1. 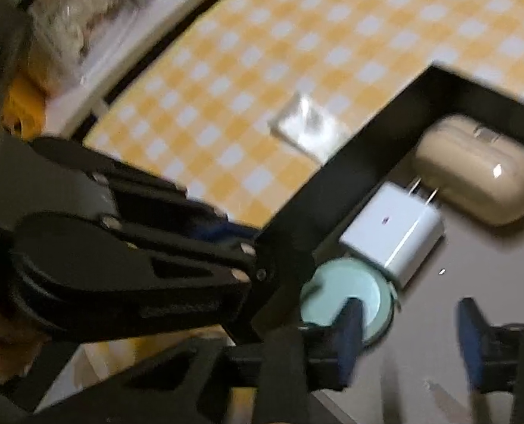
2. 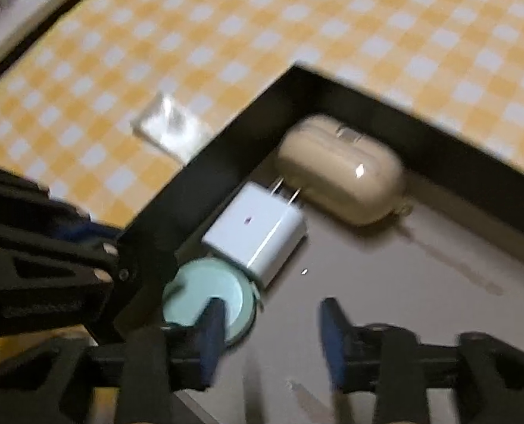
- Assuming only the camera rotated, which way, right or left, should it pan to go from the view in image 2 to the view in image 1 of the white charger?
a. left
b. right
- a.
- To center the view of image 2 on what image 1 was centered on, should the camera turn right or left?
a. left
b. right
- a.
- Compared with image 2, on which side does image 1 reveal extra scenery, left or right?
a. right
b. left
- b.
